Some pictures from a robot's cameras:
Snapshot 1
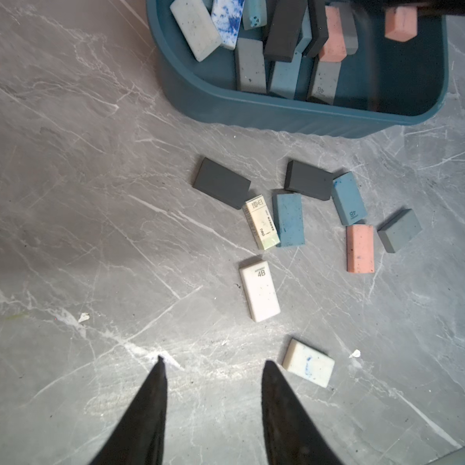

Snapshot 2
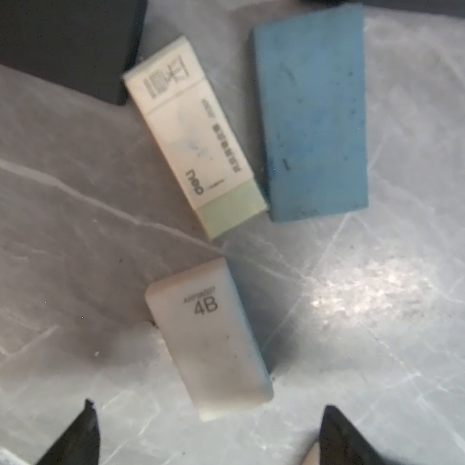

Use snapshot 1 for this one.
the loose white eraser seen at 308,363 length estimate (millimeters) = 47
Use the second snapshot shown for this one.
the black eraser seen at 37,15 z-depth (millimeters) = 76
